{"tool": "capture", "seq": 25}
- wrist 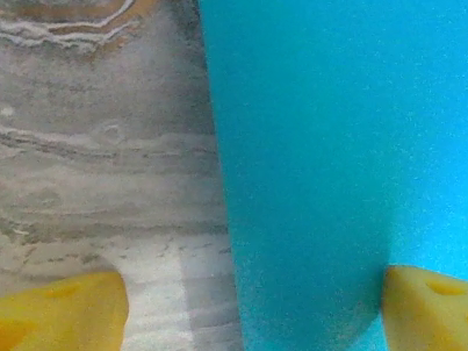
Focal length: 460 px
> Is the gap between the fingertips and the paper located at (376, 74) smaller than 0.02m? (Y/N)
N
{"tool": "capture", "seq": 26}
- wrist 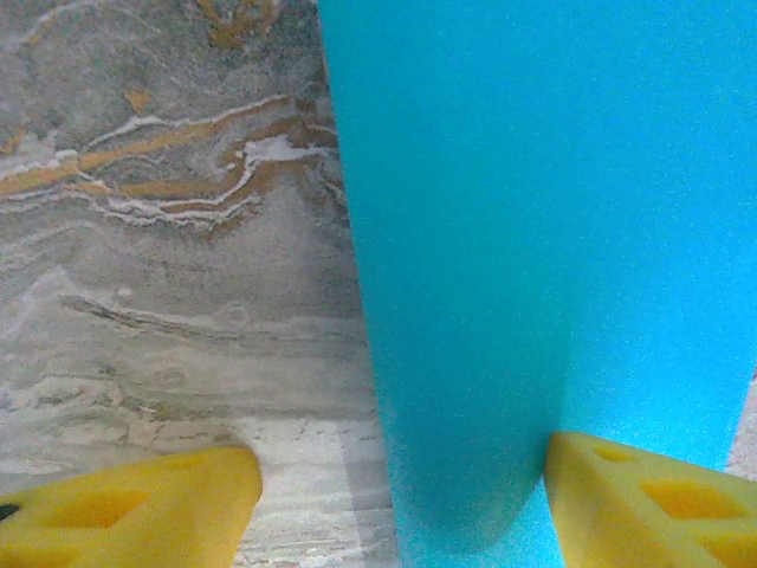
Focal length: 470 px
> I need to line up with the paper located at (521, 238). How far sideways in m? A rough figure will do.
Should be 0.02m to the right.
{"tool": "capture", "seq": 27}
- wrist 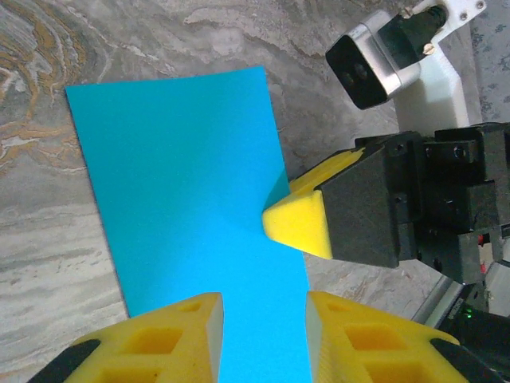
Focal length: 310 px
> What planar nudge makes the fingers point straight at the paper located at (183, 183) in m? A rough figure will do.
Go 0.04m to the left and 0.01m up.
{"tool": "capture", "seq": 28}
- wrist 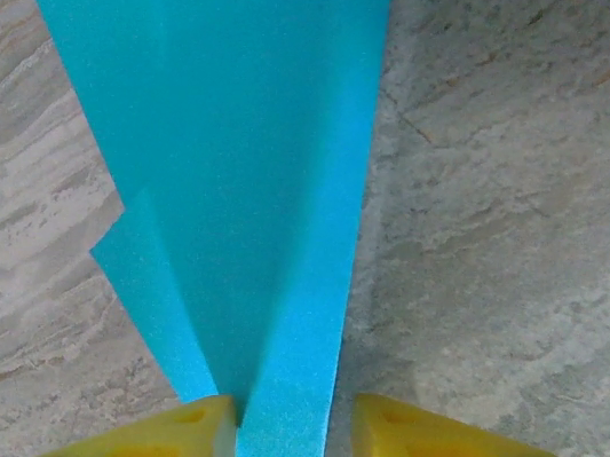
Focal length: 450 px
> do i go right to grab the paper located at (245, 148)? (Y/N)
N
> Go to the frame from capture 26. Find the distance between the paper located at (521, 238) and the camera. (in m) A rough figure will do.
Its depth is about 0.07m.
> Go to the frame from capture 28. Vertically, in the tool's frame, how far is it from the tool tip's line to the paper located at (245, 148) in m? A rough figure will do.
0.05m up.
